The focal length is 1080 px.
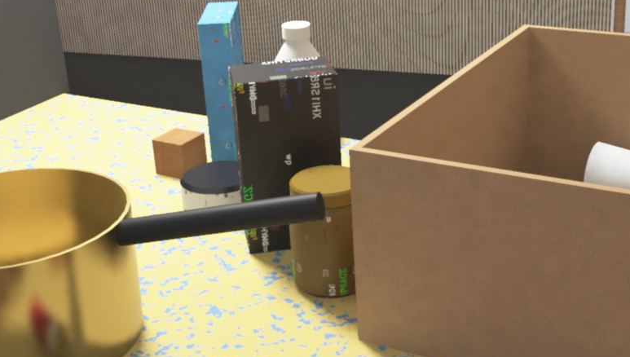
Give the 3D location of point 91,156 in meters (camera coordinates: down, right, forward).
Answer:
(-0.027, -0.273, 1.318)

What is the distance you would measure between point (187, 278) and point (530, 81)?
0.418 metres

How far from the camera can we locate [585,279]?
76.2cm

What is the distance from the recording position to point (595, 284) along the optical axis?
76.0 cm

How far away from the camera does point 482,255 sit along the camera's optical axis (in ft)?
2.622

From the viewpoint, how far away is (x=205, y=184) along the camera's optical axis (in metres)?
1.125

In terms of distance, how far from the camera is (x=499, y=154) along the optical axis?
1.095 m

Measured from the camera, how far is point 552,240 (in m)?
0.764

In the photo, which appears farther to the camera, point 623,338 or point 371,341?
point 371,341

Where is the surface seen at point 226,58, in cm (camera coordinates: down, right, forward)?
(-13.6, -10.1, 121.7)

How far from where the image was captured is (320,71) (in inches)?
39.39

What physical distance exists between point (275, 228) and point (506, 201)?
32.3 cm

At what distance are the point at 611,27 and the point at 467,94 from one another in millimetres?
1902

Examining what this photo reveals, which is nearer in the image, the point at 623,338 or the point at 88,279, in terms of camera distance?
the point at 623,338

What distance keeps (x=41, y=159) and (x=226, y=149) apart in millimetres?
239

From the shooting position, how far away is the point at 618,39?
42.13 inches

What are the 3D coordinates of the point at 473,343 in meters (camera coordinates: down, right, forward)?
(0.128, 0.123, 0.833)

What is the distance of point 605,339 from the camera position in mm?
772

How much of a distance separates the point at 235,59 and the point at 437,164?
1.651 ft

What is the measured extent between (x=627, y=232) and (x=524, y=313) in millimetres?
108
